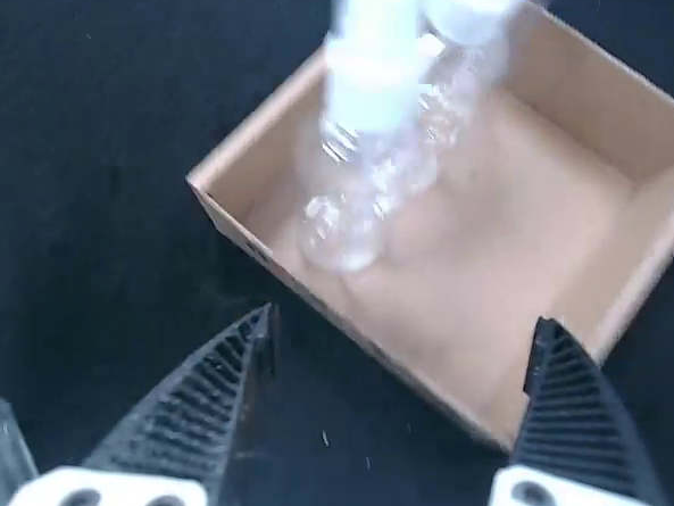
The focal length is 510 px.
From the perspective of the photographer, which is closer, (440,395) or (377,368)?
(440,395)

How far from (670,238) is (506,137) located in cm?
8.9

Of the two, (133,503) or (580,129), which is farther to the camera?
(580,129)

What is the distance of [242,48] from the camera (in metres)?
0.260

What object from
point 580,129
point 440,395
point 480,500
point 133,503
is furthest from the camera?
point 580,129

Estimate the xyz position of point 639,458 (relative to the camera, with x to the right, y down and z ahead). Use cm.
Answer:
(4.7, 3.2, 8.1)

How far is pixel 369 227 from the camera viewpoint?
23.5 cm

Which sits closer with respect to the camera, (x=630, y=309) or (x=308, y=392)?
(x=630, y=309)

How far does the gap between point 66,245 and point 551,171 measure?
0.743ft

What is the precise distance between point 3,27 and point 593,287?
0.307m

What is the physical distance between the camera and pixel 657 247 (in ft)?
0.612

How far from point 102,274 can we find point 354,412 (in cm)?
12.6

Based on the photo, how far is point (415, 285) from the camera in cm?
23.0

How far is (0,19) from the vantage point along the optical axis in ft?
0.864

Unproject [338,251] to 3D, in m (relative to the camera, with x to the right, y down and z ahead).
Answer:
(0.001, -0.001, 0.233)

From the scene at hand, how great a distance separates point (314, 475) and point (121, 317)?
0.349ft

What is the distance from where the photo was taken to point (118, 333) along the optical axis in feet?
0.737

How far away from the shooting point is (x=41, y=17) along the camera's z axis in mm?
264

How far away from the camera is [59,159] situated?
244 mm

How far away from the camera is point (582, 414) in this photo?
0.091 metres

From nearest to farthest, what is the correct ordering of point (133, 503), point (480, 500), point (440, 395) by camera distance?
point (133, 503)
point (440, 395)
point (480, 500)

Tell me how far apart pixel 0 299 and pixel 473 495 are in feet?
0.714

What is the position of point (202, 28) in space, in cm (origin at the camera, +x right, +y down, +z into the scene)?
(-6.8, -11.3, 26.3)
